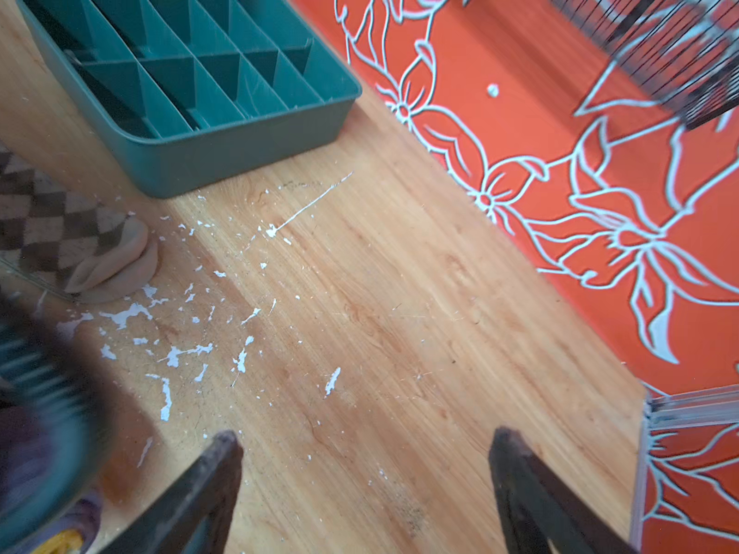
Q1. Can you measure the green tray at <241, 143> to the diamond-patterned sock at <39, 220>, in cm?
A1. 18.6 cm

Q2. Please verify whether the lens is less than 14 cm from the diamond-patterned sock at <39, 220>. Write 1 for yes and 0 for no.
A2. 0

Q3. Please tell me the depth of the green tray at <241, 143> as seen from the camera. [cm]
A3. 33.7 cm

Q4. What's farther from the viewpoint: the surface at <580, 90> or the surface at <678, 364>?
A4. the surface at <678, 364>

